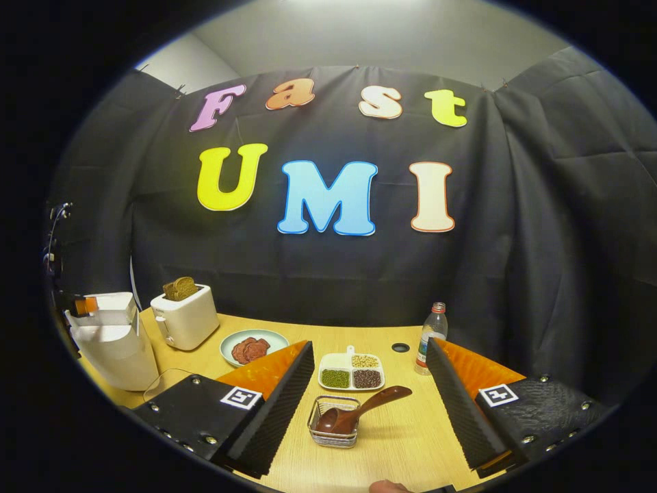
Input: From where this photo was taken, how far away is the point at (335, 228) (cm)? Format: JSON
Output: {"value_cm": 81.2}
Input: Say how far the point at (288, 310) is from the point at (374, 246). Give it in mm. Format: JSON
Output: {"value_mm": 446}
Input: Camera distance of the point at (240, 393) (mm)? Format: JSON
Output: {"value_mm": 70}
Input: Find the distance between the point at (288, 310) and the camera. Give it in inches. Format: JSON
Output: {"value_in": 33.3}
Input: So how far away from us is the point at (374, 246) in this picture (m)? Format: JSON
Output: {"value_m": 0.789}
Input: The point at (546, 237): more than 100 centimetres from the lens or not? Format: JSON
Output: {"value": false}
